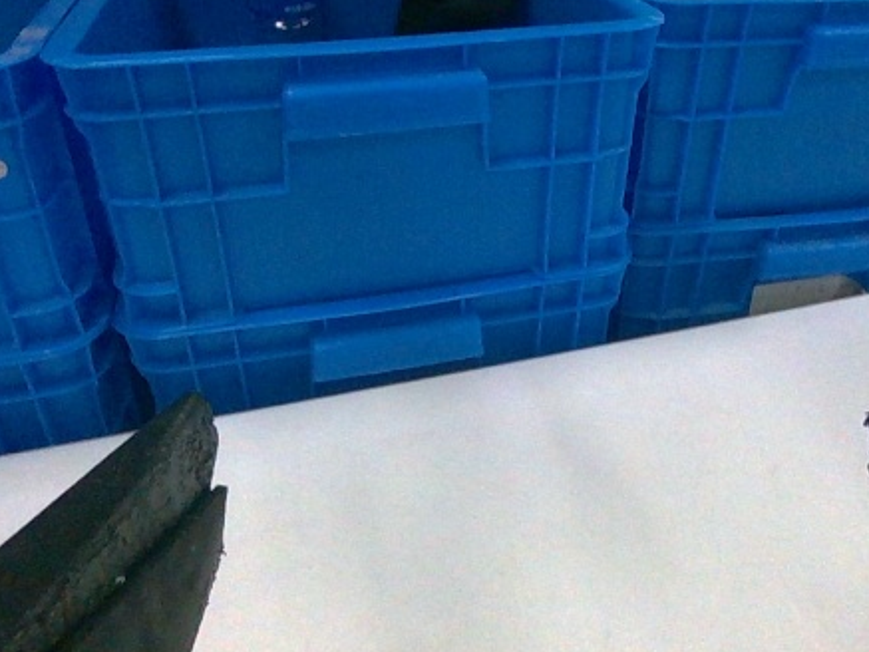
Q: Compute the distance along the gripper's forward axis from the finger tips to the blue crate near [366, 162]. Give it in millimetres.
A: That'd be 313 millimetres.
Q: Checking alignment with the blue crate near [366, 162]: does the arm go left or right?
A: left
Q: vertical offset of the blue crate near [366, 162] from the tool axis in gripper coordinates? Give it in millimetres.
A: Shift 110 millimetres down.
